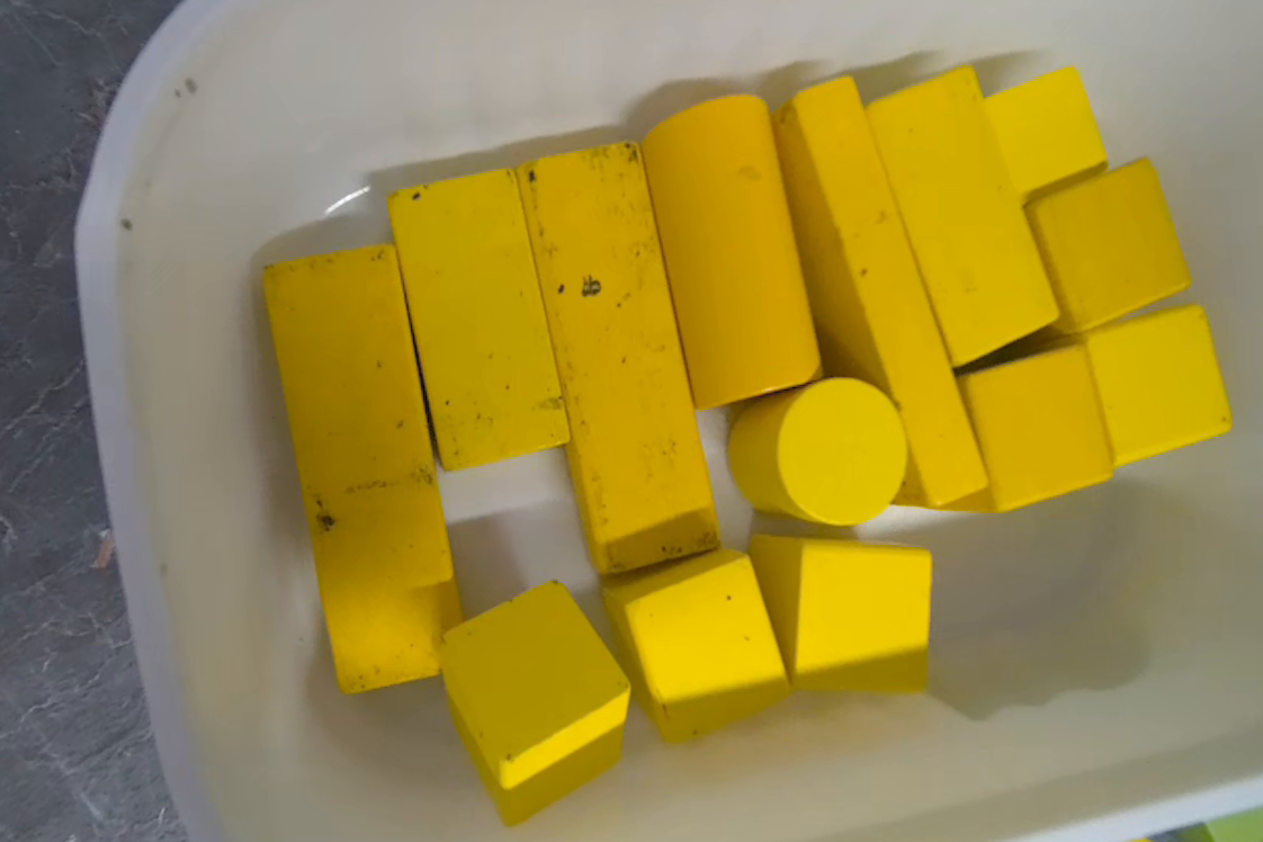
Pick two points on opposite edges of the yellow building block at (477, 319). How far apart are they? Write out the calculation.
True size ≈ 2.9 cm
Edge pixels: (413, 333), (541, 306)
Size in the image = √((541 − 413)² + (333 − 306)²) = 131 px
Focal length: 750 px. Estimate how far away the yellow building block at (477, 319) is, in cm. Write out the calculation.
Depth = focal length × true size / size in the image = 750 × 2.9 / 131 = 16.6 cm
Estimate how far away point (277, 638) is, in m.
0.161
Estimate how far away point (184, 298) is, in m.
0.137
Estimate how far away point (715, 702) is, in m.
0.160
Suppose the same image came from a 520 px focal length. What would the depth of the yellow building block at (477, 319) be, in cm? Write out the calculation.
Depth = focal length × true size / size in the image = 520 × 2.9 / 131 = 11.5 cm
